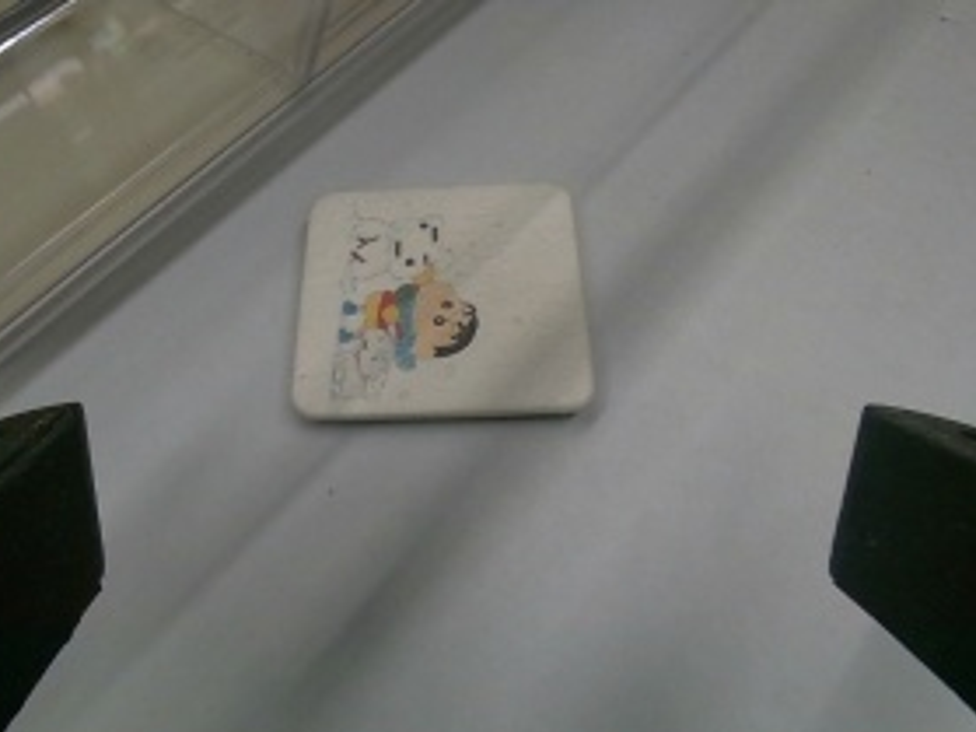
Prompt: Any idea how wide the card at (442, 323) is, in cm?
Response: around 5.9 cm

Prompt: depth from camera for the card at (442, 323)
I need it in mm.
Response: around 155 mm

